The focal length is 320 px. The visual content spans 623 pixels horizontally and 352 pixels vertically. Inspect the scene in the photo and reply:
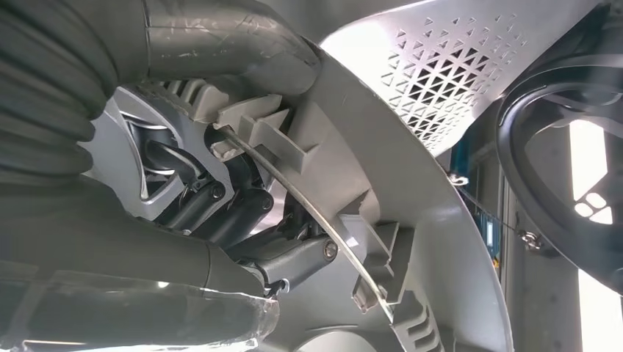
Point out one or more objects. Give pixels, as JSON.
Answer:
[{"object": "thin metal wire ring", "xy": [311, 211]}]

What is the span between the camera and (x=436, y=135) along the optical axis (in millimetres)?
206

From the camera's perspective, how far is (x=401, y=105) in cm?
16.7
